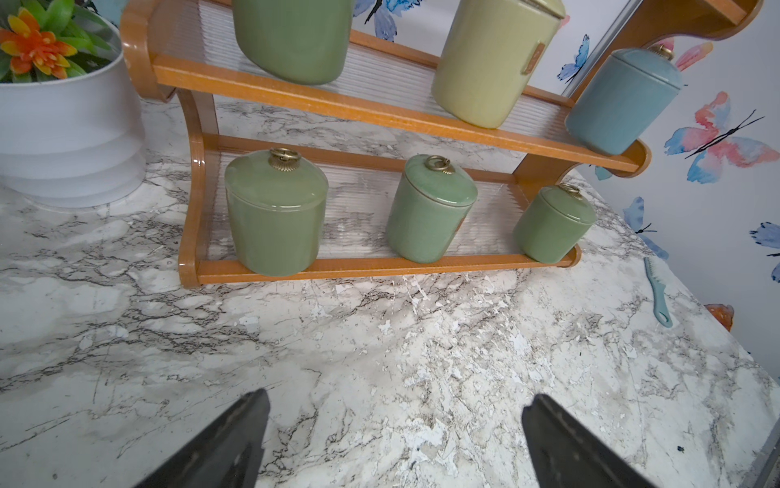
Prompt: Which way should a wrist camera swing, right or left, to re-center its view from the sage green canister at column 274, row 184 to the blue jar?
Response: right

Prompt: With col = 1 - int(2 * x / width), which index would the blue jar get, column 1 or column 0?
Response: column 0

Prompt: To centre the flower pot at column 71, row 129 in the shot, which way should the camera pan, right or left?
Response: left

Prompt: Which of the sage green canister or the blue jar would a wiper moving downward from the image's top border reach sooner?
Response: the blue jar

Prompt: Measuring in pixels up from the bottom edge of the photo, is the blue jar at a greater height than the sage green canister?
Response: yes

